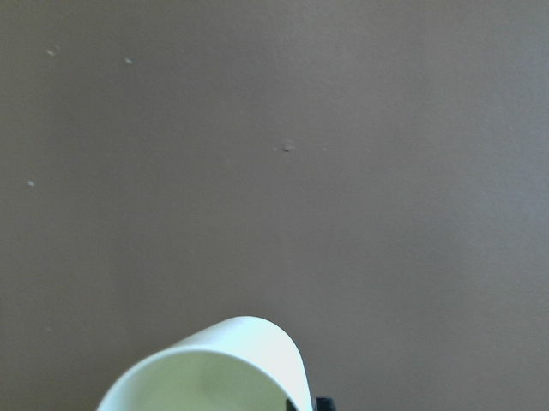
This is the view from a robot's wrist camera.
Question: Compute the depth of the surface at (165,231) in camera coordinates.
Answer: It's 221 millimetres away.

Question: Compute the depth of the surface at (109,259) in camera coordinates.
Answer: It's 220 millimetres away.

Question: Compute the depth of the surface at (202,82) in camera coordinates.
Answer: It's 229 millimetres away.

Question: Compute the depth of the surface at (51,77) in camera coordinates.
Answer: It's 230 millimetres away.

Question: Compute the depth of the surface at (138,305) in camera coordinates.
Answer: It's 218 millimetres away.

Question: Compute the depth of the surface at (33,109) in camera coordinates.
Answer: It's 229 millimetres away.

